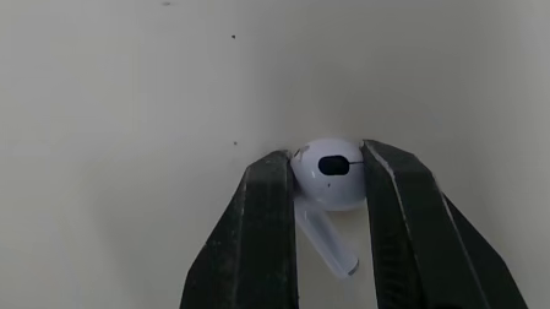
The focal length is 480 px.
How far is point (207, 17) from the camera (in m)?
0.10
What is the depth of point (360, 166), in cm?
9.4
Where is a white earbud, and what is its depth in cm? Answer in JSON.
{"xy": [327, 167], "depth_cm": 9.4}
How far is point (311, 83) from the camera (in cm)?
10.2
